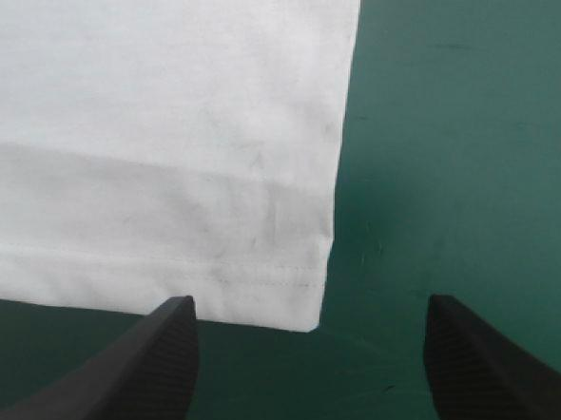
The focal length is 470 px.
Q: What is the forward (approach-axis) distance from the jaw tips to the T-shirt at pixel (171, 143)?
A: Around 54 mm.
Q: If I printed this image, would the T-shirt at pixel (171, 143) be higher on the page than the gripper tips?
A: Yes.
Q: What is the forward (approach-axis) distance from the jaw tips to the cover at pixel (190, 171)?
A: Around 53 mm.
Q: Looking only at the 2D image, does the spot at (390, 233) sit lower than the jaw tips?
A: No.
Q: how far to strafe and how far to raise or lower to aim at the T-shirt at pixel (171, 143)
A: 46 mm left; 37 mm up.
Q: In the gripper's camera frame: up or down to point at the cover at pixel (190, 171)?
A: Up.
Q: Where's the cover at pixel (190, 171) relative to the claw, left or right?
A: Left.
